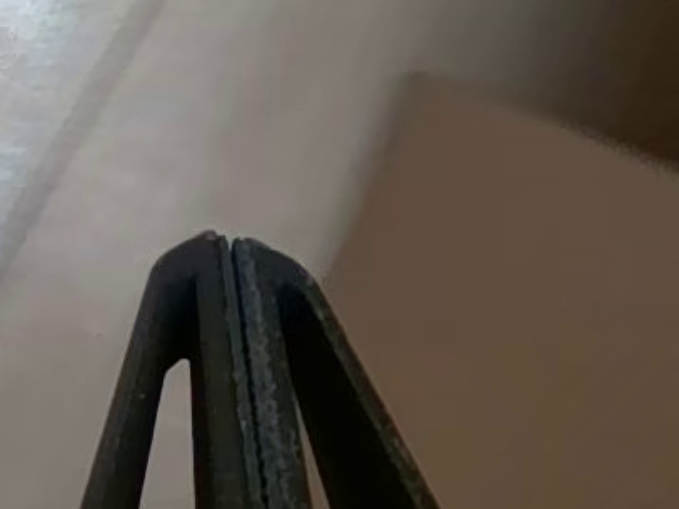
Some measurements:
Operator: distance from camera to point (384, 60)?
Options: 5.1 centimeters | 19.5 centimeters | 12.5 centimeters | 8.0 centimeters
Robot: 19.5 centimeters
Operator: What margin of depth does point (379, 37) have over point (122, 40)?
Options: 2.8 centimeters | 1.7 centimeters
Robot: 2.8 centimeters
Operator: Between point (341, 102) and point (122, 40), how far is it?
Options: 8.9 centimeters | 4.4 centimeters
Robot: 4.4 centimeters
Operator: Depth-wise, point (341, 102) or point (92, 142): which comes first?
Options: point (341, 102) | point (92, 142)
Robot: point (92, 142)
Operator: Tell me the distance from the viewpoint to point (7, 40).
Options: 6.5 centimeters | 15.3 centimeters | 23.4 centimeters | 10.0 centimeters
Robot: 15.3 centimeters
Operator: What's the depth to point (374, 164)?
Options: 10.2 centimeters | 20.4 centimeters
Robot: 20.4 centimeters
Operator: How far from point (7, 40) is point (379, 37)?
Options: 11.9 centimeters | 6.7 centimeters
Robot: 6.7 centimeters
